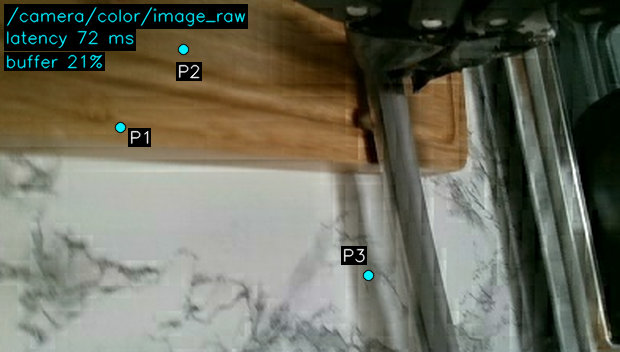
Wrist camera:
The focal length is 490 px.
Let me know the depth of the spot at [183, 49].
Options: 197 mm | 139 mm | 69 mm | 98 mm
139 mm
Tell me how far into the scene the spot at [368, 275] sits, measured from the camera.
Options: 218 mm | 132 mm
218 mm
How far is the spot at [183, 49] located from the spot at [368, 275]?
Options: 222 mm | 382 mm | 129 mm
129 mm
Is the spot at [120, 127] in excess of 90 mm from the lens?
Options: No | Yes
Yes
